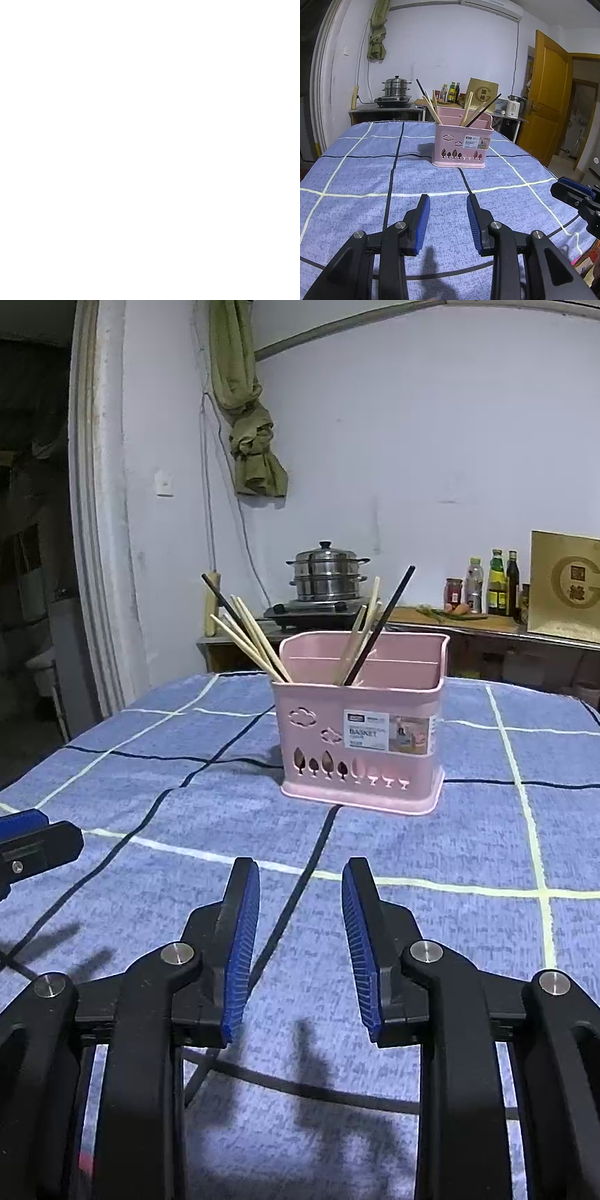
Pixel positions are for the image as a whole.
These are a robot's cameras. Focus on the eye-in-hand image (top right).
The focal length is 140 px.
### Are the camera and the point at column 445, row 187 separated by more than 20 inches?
No

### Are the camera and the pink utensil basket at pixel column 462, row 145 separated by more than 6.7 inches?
Yes

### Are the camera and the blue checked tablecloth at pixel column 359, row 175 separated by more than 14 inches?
No

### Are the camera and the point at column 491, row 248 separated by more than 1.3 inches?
Yes

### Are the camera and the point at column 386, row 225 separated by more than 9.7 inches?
No

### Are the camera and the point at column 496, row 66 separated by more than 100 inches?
No

